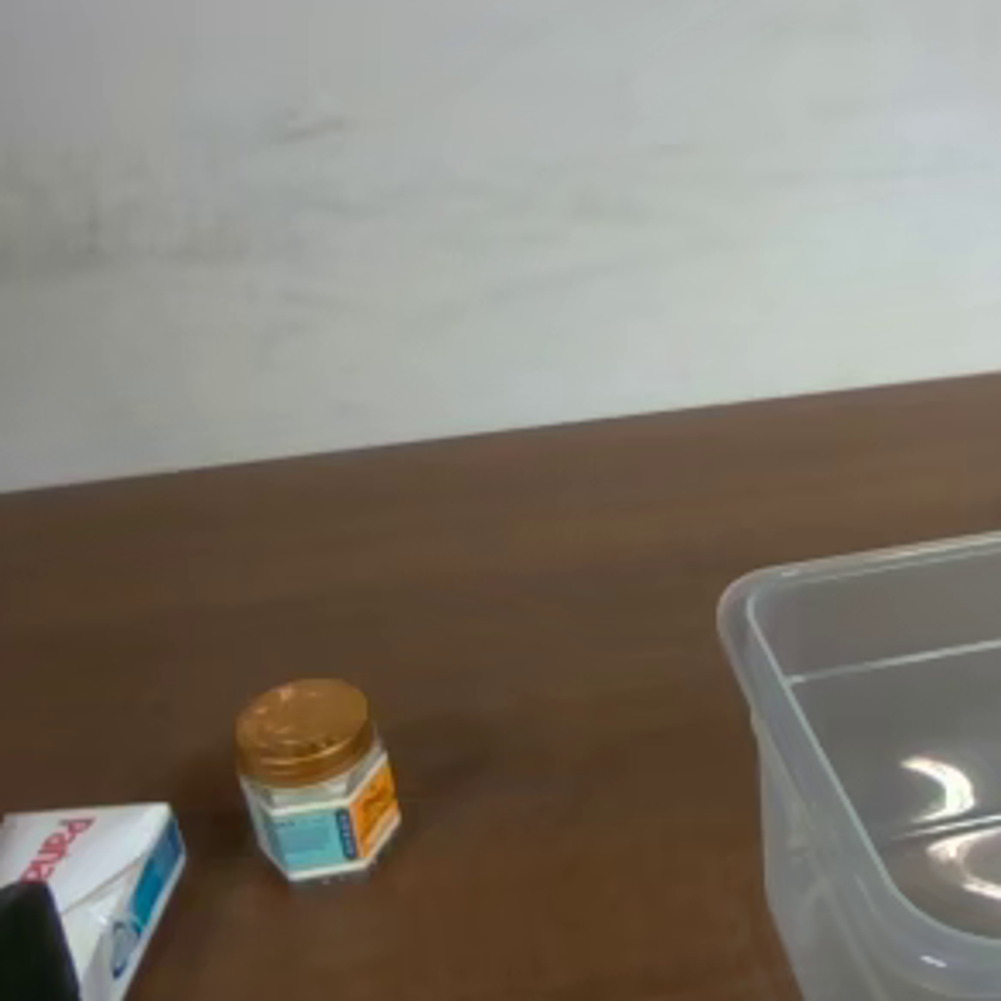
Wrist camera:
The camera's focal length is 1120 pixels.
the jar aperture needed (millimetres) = 40
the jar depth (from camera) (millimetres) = 318
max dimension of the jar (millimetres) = 59
